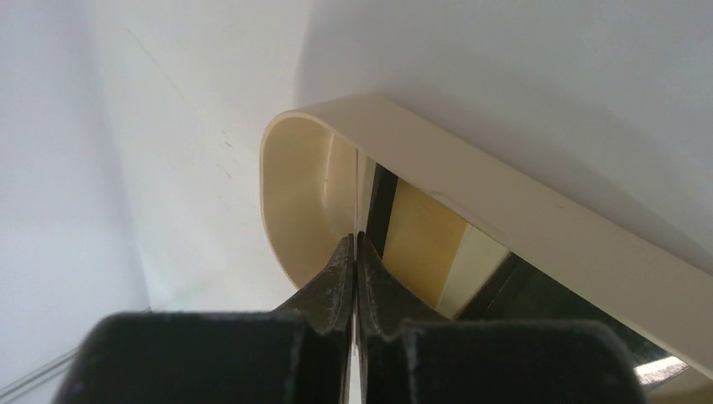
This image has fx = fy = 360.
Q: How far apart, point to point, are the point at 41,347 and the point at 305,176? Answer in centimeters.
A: 93.2 cm
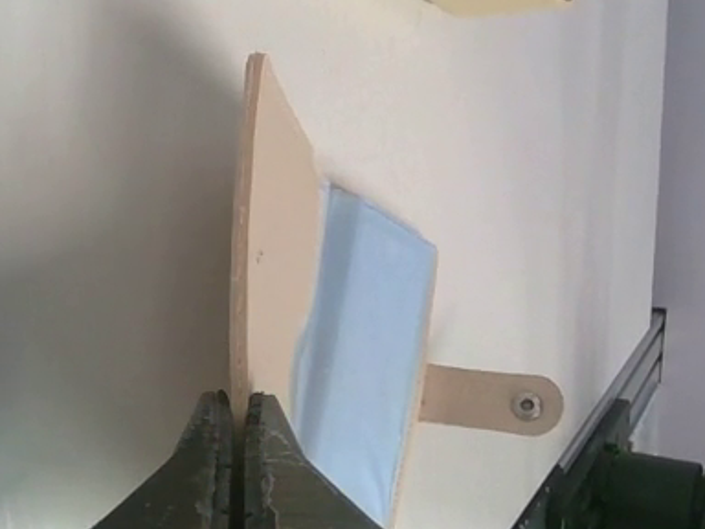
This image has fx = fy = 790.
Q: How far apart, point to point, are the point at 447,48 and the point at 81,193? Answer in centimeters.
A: 18.8 cm
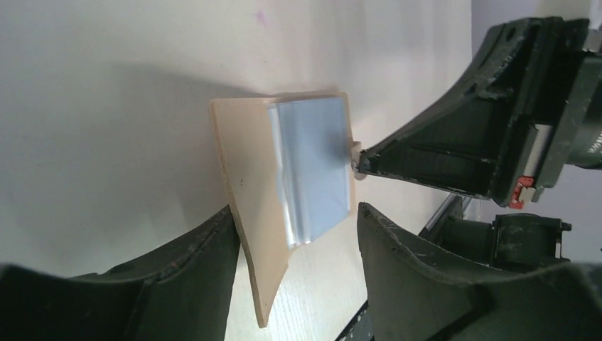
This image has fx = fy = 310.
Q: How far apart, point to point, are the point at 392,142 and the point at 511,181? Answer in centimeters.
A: 7.0 cm
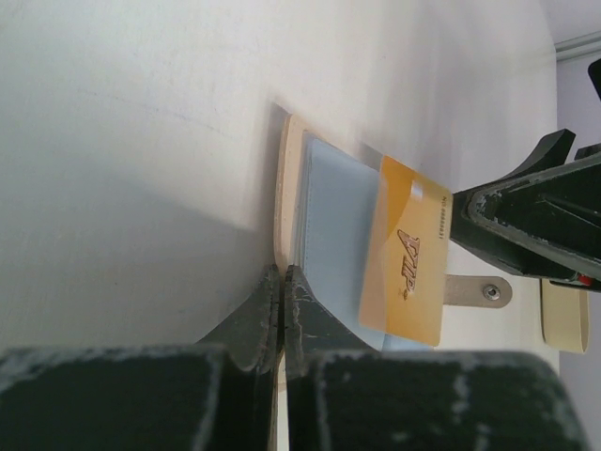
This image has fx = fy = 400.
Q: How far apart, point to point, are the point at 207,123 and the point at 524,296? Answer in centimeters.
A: 47.7 cm
